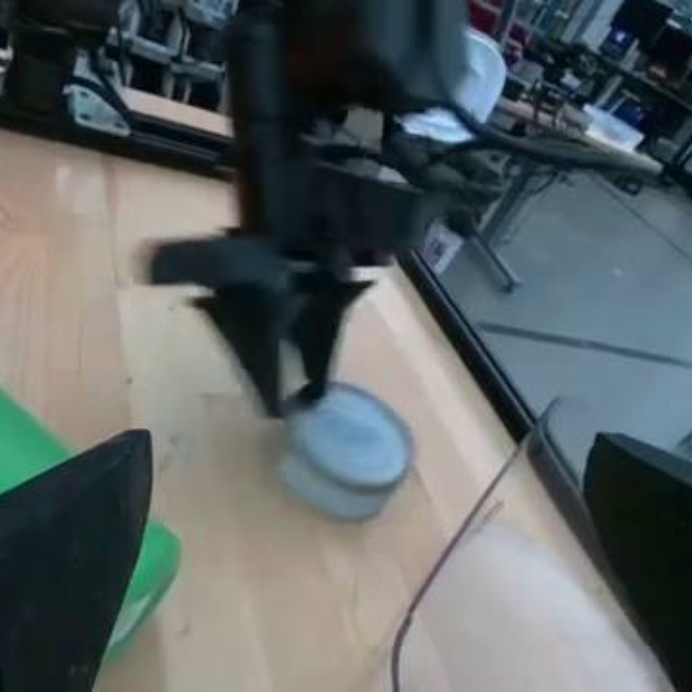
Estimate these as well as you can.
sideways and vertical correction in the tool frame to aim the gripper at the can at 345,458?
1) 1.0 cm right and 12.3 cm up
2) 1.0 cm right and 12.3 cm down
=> 2)
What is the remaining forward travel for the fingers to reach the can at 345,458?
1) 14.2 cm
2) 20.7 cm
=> 2)
